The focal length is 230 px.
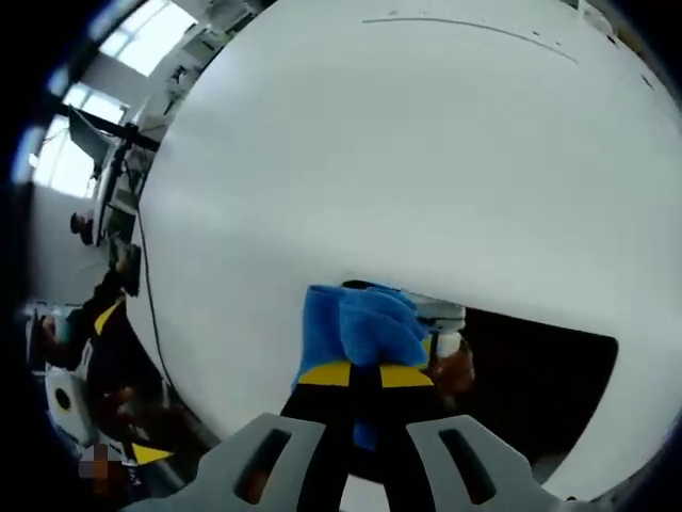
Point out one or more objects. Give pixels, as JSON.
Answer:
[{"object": "mirror", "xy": [532, 385]}]

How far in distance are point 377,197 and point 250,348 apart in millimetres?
158

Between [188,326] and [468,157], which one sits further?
[188,326]

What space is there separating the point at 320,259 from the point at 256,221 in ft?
0.236

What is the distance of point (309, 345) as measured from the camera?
4.59 inches

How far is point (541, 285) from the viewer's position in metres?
0.106

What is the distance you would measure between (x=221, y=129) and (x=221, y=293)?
21.3 centimetres

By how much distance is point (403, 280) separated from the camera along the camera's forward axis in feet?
0.443

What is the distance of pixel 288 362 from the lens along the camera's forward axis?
0.154 meters

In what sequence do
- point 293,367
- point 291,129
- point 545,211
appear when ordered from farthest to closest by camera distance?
point 291,129 > point 293,367 > point 545,211

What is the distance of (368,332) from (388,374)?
0.022 meters

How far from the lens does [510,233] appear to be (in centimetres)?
11.6

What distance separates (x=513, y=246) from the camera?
115 mm

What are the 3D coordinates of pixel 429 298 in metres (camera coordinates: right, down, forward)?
(0.043, 0.022, 0.123)

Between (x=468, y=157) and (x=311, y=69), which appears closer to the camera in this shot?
(x=468, y=157)

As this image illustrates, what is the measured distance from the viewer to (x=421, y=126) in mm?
141

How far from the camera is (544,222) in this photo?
108 millimetres

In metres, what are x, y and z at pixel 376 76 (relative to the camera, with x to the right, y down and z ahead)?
(0.021, -0.172, 0.157)
